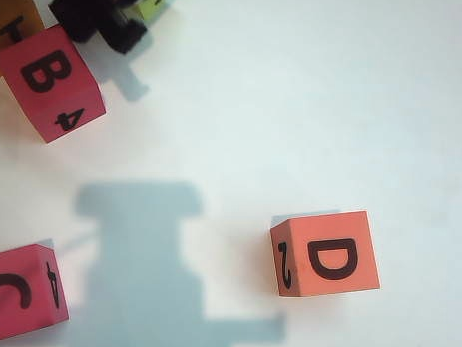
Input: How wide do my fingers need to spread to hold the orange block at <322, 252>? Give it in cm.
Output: 6.6 centimetres
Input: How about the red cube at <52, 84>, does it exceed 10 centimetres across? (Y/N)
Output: N
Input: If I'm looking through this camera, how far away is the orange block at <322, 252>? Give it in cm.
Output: 28.9 centimetres
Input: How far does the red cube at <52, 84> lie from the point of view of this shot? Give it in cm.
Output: 30.0 centimetres
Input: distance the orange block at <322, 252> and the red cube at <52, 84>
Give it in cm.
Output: 20.7 centimetres
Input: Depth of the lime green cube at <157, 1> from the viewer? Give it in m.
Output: 0.354 metres
